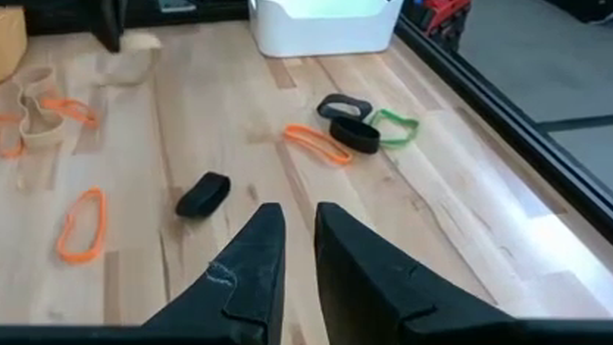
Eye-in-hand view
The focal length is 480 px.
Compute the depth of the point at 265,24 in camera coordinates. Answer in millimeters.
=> The depth is 591 millimeters.
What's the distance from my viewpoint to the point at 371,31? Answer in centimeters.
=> Roughly 62.3 centimeters from the viewpoint.
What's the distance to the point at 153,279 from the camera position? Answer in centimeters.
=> 34.7 centimeters from the camera.
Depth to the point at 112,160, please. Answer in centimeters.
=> I'd estimate 44.1 centimeters.
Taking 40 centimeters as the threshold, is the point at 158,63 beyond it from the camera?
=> yes
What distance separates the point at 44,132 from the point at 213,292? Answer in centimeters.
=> I'd say 45.8 centimeters.
